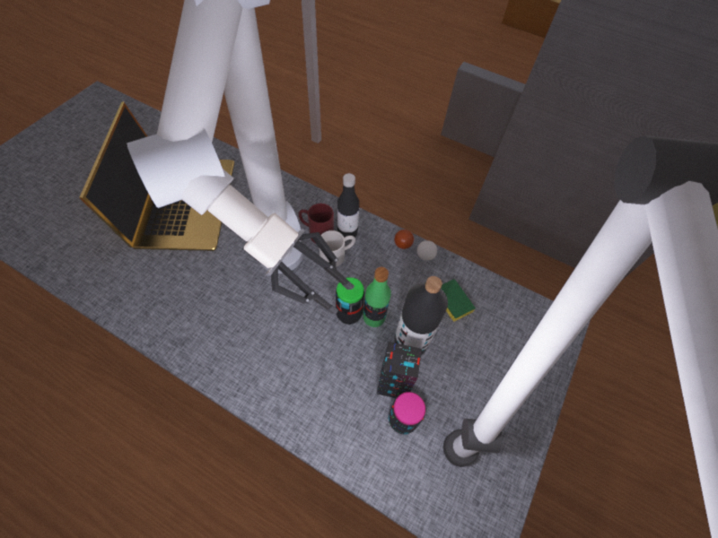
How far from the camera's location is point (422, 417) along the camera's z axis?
2.930ft

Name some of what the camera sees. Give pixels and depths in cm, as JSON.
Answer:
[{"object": "jar", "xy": [350, 302], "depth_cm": 100.5}, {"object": "mug", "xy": [319, 216], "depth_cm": 123.3}, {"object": "bottle", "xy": [348, 208], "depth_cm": 112.8}, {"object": "sponge", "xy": [457, 300], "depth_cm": 113.5}]

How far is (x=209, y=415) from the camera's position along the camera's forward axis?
5.377 ft

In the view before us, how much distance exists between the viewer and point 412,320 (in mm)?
904

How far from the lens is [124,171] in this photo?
1.177m

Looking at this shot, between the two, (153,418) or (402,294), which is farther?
(153,418)

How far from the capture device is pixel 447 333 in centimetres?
111.2

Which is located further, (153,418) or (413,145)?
(413,145)

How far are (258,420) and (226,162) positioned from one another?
82.0 cm

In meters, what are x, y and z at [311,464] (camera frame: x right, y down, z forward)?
(-0.104, 0.431, 0.940)

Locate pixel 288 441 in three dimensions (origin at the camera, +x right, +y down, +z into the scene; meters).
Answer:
(-0.159, 0.390, 0.962)

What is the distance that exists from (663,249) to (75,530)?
1850 millimetres

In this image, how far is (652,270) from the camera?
6.769 feet

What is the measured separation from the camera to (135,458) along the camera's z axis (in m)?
1.552

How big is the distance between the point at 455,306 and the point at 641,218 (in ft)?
2.485

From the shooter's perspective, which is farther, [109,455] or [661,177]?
[109,455]

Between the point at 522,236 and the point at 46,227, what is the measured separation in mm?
1894

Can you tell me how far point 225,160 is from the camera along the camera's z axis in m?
1.380
